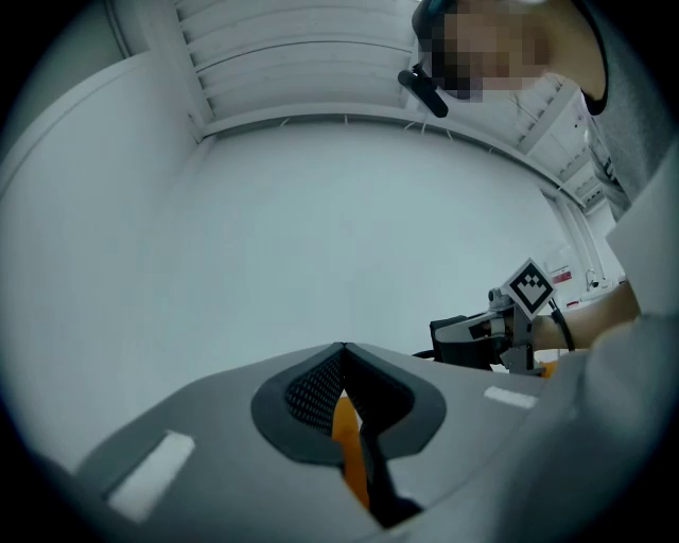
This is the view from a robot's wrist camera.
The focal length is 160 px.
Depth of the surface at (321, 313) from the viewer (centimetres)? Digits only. 61.9
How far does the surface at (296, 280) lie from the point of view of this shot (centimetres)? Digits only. 65.6
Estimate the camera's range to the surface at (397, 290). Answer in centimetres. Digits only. 66.6
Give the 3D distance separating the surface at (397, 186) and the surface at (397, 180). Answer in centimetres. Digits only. 5.1
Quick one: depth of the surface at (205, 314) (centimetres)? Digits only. 56.4
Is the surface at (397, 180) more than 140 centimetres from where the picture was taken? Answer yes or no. No
